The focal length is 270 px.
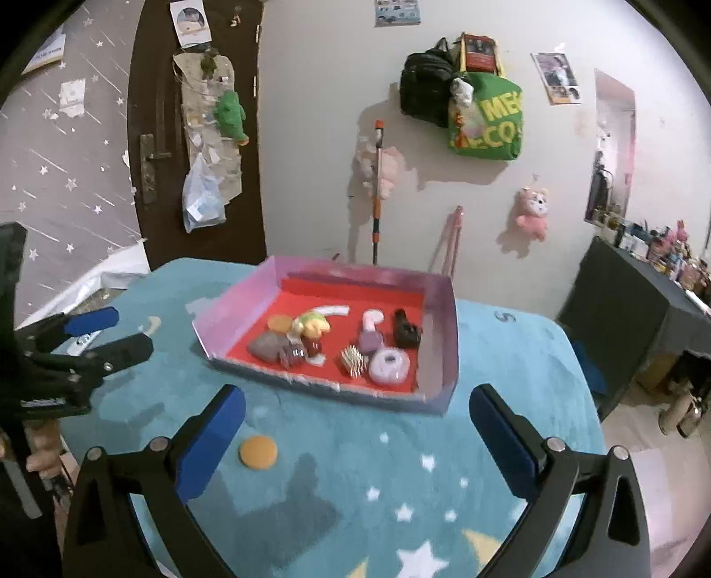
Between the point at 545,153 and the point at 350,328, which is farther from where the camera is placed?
the point at 545,153

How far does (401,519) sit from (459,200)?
126.9 cm

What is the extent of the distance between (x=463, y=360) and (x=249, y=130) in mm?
1441

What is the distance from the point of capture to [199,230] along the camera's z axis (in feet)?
3.30

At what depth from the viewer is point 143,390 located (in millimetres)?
282

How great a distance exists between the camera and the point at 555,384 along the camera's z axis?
0.983 feet

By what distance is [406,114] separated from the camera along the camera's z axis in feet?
3.14

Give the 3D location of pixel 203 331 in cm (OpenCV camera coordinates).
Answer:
(-20.2, 3.0, 31.9)

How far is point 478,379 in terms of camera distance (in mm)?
321

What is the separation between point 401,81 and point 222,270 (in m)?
1.03

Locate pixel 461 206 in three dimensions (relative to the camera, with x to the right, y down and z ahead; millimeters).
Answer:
(501, -483, 1158)

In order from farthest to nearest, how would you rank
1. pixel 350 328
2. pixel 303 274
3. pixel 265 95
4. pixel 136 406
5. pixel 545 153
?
pixel 265 95 → pixel 545 153 → pixel 303 274 → pixel 350 328 → pixel 136 406

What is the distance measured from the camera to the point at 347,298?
1.529 ft

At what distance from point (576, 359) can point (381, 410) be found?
0.34 meters

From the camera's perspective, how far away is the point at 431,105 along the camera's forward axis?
831 mm

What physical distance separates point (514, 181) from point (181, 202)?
1450 mm

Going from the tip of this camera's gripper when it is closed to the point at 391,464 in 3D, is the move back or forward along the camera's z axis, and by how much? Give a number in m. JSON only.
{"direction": "forward", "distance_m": 0.103}

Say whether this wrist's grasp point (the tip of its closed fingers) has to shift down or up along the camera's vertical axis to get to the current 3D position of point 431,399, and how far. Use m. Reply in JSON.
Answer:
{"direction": "down", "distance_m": 0.054}

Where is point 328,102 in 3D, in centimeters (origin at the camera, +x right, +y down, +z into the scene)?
(-13.5, -99.4, 103.5)

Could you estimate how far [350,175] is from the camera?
4.017 feet

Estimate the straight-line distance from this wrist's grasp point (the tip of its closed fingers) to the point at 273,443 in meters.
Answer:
0.16

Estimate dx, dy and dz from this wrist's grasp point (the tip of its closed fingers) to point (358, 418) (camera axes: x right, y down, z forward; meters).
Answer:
(0.002, 0.082, 0.151)

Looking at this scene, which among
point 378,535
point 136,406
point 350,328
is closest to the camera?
point 378,535

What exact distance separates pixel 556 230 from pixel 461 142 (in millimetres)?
674

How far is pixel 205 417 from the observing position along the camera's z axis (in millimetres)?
79

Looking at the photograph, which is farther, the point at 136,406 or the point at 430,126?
the point at 430,126

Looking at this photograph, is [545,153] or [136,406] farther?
[545,153]
